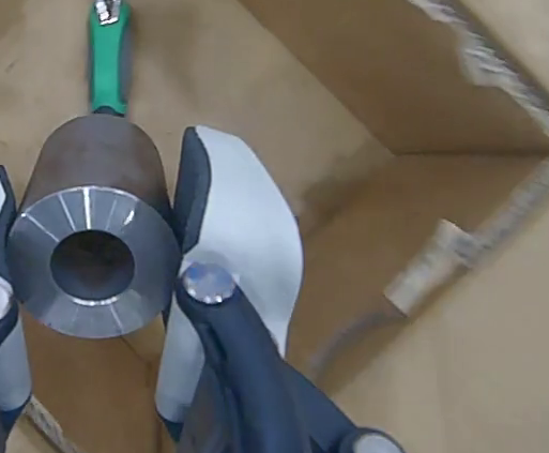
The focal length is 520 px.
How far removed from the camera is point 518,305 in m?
0.215

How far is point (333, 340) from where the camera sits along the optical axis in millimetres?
248

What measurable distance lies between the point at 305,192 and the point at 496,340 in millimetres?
179

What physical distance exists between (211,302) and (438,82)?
199mm

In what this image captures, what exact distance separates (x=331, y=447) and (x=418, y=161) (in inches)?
10.61

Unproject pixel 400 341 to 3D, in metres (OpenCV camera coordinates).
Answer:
(0.044, 0.042, 0.221)

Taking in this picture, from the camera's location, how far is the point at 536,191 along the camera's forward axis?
0.228 m

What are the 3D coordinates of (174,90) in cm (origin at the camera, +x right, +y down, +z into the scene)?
(-6.5, -8.8, 34.1)

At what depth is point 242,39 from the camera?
345 mm

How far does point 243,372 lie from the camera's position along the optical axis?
77 millimetres

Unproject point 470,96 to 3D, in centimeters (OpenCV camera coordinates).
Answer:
(8.0, -5.3, 23.9)

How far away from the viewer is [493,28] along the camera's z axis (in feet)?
0.701

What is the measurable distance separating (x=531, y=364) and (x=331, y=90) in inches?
8.17

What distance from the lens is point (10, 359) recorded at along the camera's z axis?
3.36 inches

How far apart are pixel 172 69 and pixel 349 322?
19.5 cm

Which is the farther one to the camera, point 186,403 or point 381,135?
point 381,135

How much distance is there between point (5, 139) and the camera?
317 mm

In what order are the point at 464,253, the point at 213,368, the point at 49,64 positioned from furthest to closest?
1. the point at 49,64
2. the point at 464,253
3. the point at 213,368

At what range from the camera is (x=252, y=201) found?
10.1cm

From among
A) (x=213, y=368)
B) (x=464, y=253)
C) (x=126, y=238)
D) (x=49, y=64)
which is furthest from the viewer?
(x=49, y=64)

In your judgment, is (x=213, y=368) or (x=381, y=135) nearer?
(x=213, y=368)
